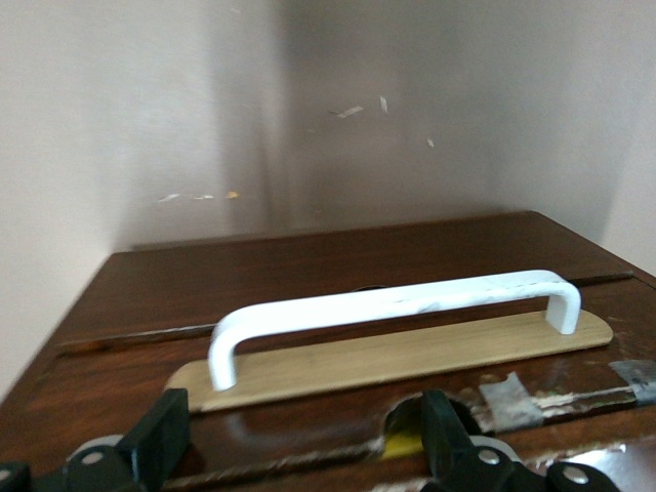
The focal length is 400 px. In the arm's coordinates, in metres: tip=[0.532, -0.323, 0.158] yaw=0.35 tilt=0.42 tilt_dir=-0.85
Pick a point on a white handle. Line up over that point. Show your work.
White handle: at (272, 318)
Where the gripper would land: (306, 400)
Error right in the image ~ -0.011 m
Error up in the image ~ 0.036 m
Image right, in the arm's axes = (cos(yaw), sin(yaw)) = (cos(0.35), sin(0.35)) = (0.939, 0.343)
Image up, in the arm's axes = (-sin(yaw), cos(yaw)) = (-0.343, 0.939)
Move = error right * image right + error up * image up = -0.011 * (0.939, 0.343) + 0.036 * (-0.343, 0.939) = (-0.023, 0.030) m
New position = tip + move = (0.532, -0.323) + (-0.023, 0.030) = (0.509, -0.293) m
Length of the move = sqrt((-0.023)**2 + 0.030**2) = 0.038 m
Lined up already (within 0.02 m)? 0.038 >= 0.02, so no
